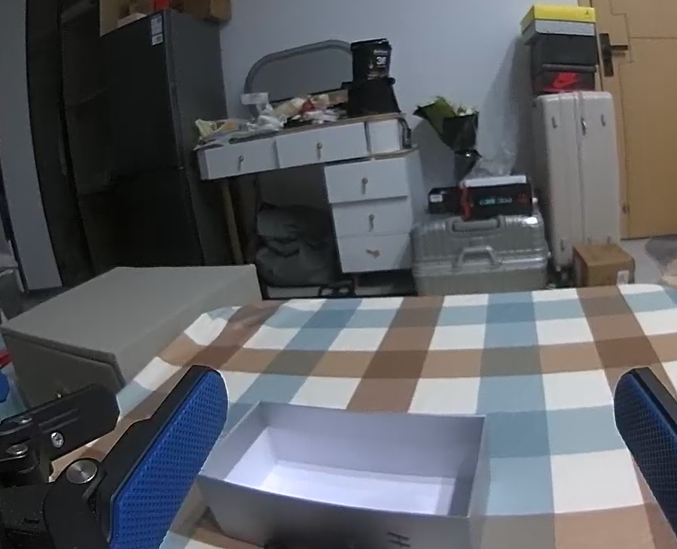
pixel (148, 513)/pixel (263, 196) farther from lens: Pixel (263, 196).
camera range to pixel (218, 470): 0.3 meters.
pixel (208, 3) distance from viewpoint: 2.1 meters.
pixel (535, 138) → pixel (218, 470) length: 1.8 meters.
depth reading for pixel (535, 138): 1.7 meters.
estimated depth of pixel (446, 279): 1.6 meters.
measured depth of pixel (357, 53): 1.7 meters.
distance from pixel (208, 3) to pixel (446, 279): 1.9 meters.
